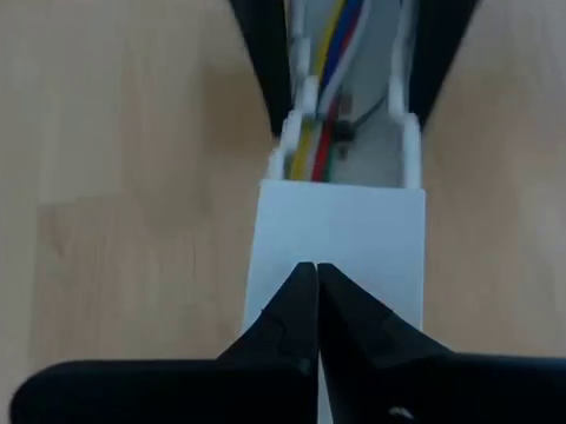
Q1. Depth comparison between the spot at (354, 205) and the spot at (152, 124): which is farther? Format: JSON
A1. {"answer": "spot at (152, 124)"}

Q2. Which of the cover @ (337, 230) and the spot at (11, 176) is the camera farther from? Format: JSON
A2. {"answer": "spot at (11, 176)"}

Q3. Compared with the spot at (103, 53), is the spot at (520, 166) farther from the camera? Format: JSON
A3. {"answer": false}

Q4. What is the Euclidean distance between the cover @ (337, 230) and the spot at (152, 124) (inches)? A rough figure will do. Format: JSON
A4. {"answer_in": 5}

